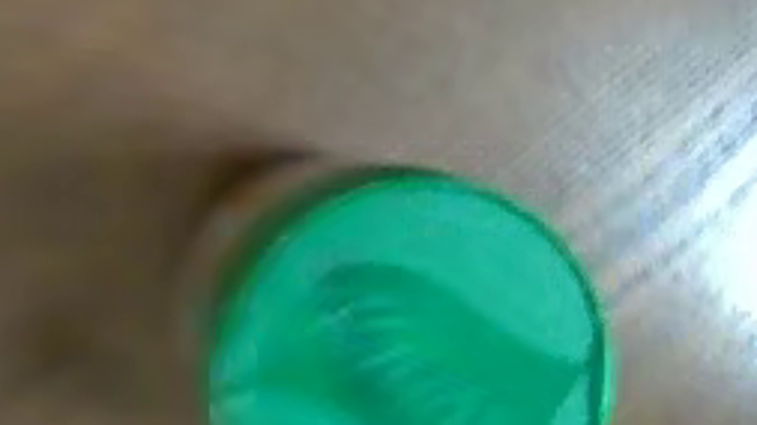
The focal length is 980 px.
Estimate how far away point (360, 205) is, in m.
0.155
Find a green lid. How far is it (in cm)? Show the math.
Position in the image: (408, 375)
Opposite edges: (210, 380), (608, 380)
Apparent size = 608 - 210 = 398 px
Real size ≈ 6.6 cm
Depth = focal length · real size / apparent size = 980 · 6.6 / 398 = 16.3 cm
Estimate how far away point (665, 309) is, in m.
0.255
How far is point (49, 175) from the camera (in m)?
0.228
